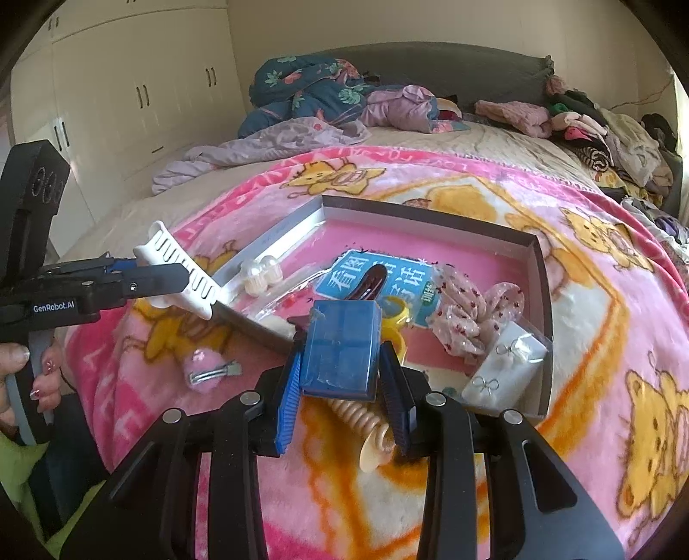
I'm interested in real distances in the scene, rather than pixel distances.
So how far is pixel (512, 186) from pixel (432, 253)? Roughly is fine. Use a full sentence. The direct distance between pixel (512, 186) and pixel (432, 253) works out to 350 mm.
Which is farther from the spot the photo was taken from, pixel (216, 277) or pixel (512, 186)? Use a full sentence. Comparing how far pixel (216, 277) and pixel (512, 186) are from the camera, the farther is pixel (512, 186).
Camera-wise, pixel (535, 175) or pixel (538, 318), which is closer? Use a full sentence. Comparing how far pixel (535, 175) and pixel (538, 318) are from the camera, the nearer is pixel (538, 318).
